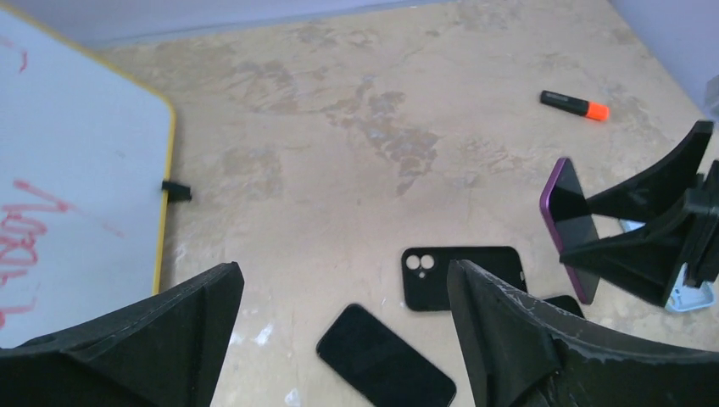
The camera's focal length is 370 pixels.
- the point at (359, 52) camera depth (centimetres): 57.4
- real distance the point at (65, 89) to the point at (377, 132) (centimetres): 35.0
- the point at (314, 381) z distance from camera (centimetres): 37.6
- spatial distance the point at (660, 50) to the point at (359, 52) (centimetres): 57.2
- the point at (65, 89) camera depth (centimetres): 35.0
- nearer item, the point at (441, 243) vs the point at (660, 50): point at (441, 243)
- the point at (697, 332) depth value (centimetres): 45.4
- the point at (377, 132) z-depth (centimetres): 51.4
